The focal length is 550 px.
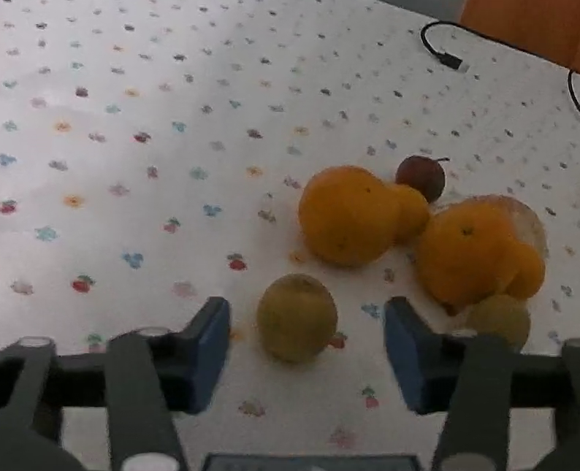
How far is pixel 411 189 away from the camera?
0.768 ft

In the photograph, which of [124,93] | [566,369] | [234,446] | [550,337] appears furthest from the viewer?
[124,93]

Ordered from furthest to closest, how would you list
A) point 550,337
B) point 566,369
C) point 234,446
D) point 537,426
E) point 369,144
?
1. point 369,144
2. point 550,337
3. point 537,426
4. point 234,446
5. point 566,369

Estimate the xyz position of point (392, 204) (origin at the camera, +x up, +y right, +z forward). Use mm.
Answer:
(12, 40, 208)

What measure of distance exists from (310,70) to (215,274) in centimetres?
19.1

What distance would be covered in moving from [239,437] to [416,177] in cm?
15.6

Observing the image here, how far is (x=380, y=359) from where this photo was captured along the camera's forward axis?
18.9 cm

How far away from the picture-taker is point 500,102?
0.40 m

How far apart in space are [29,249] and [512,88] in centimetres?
41.3

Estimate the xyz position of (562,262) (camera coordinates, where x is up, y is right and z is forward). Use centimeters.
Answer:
(-1.7, 14.5, 26.5)

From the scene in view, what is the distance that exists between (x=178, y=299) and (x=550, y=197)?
9.61 inches

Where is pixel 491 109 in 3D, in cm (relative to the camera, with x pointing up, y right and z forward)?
(9.5, 15.4, 38.7)

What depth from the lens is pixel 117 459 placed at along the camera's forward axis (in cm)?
6.4

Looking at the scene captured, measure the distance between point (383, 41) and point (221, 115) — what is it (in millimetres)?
209

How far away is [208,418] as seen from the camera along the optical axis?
0.507 ft

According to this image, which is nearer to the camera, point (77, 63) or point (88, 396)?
point (88, 396)

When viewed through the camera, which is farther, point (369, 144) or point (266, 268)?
point (369, 144)

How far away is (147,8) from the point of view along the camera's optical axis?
0.34 metres

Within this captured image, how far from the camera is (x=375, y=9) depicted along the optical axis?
1.583ft

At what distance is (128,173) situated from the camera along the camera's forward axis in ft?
0.72

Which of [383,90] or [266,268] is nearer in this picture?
[266,268]

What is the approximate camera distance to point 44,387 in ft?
0.27

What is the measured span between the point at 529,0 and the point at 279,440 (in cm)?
72.7
